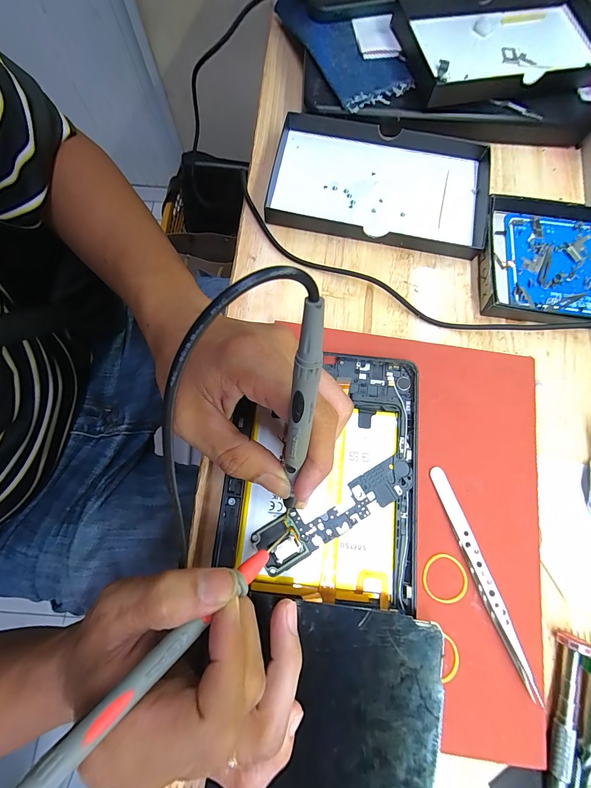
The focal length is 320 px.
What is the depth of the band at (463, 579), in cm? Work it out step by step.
Edges: (444, 553), (444, 605)
Real size parallel to the image plane ≈ 3.2 cm
Size in pixels = 605 - 553 = 52 px
Distance from the camera = focal length × real size / size in pixels = 320 × 3.2 / 52 = 19.7 cm
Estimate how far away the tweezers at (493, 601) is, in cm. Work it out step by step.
Edges: (434, 468), (540, 705)
Real size parallel to the image plane ≈ 16.0 cm
Size in pixels = √((540 - 434)² + (705 - 468)²) = 260 px
Distance from the camera = focal length × real size / size in pixels = 320 × 16.0 / 260 = 19.7 cm
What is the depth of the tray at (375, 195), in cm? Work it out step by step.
Edges: (273, 164), (489, 204)
Real size parallel to the image plane ≈ 18.4 cm
Size in pixels = √((489 - 273)² + (204 - 164)²) = 220 px
Distance from the camera = focal length × real size / size in pixels = 320 × 18.4 / 220 = 26.8 cm
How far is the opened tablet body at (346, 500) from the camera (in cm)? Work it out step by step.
Edges: (335, 353), (335, 600)
Real size parallel to the image plane ≈ 16.3 cm
Size in pixels = 600 - 353 = 247 px
Distance from the camera = focal length × real size / size in pixels = 320 × 16.3 / 247 = 21.1 cm
